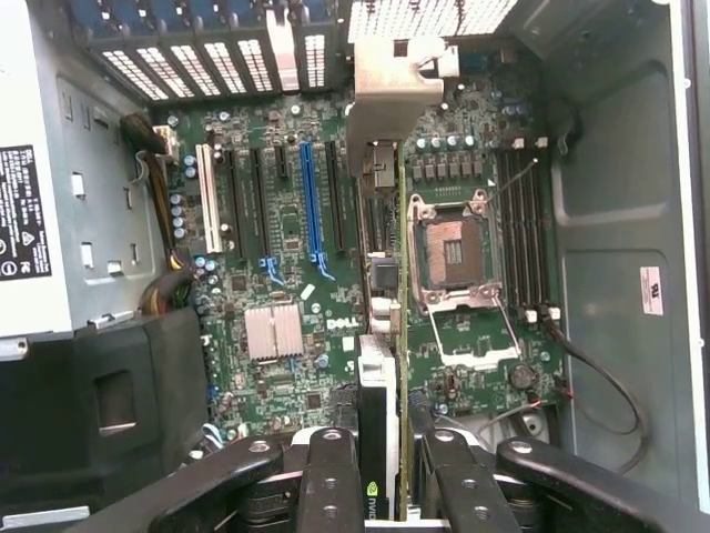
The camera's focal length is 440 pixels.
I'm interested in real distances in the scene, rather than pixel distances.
What is the distance between pixel (475, 248) and pixel (495, 57), measured point to point?
around 16.0 centimetres
What's the range from the camera to pixel (88, 295)?
around 23.6 centimetres
I'm trying to tell which is farther from the camera, pixel (50, 359) or pixel (475, 248).
pixel (475, 248)
I want to know how far pixel (328, 63) is from the camera.
around 31.1 centimetres
distance from camera to pixel (111, 309)?
around 25.9 centimetres
Guess how far pixel (495, 57) is from the lens.
around 36.2 centimetres
